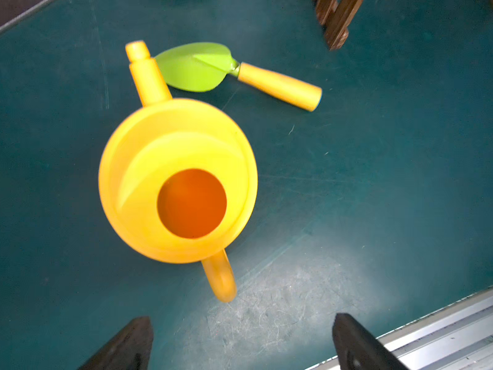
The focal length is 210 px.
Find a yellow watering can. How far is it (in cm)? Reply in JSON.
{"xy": [184, 148], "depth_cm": 12.9}
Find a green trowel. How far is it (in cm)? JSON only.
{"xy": [196, 64], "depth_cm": 23.1}
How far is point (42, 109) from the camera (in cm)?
23.7
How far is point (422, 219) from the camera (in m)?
0.27
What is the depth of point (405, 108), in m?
0.28
